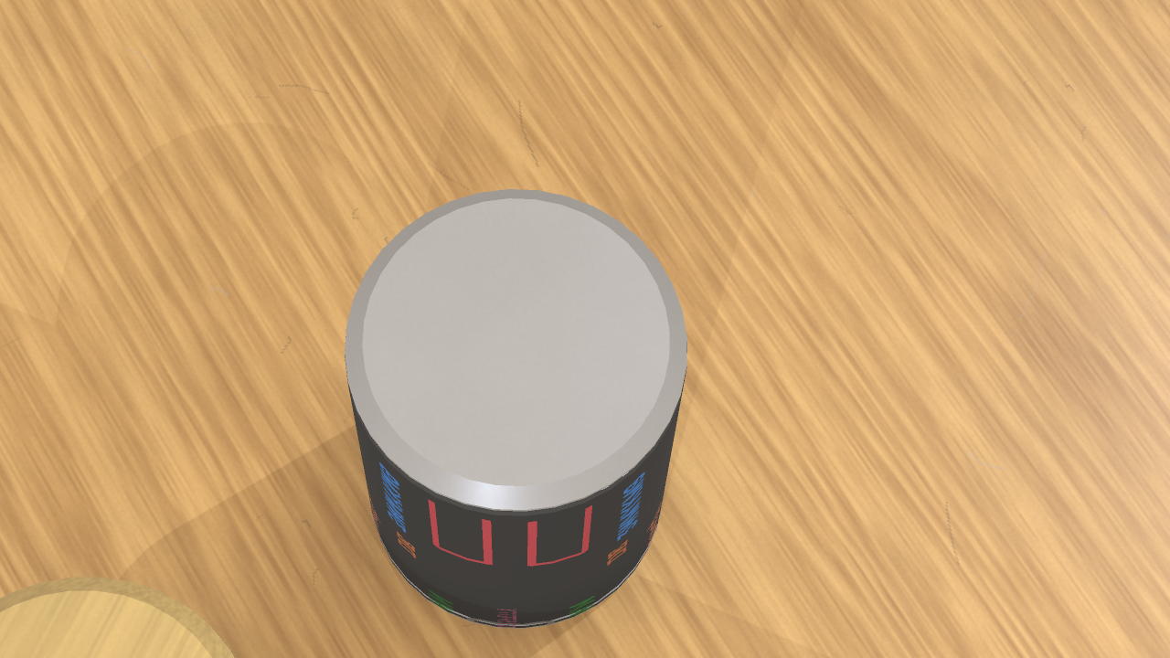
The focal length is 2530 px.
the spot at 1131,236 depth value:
67.4 centimetres
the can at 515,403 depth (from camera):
53.6 centimetres
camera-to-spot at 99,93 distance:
68.1 centimetres
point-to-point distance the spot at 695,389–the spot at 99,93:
18.0 centimetres
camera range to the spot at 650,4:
69.5 centimetres
